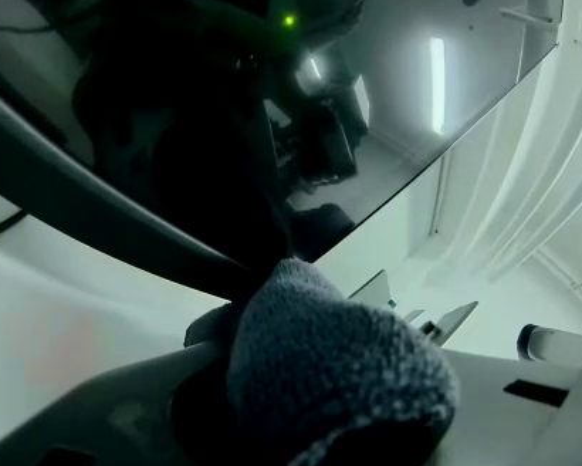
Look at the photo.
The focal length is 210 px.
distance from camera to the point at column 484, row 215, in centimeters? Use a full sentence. The camera sees the point at column 484, row 215 at a depth of 126.3cm.
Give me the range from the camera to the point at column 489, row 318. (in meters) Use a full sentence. The z-distance from the camera to the point at column 489, row 318 is 1.825m.
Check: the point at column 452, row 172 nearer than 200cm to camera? Yep.
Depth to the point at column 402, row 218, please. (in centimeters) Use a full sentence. The range from the camera to the point at column 402, row 218 is 116.2cm.
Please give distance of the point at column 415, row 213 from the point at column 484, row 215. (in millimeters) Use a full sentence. Measured in 3D, the distance from the point at column 415, row 213 to the point at column 484, row 215 is 660mm.
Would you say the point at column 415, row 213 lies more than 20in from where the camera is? Yep.
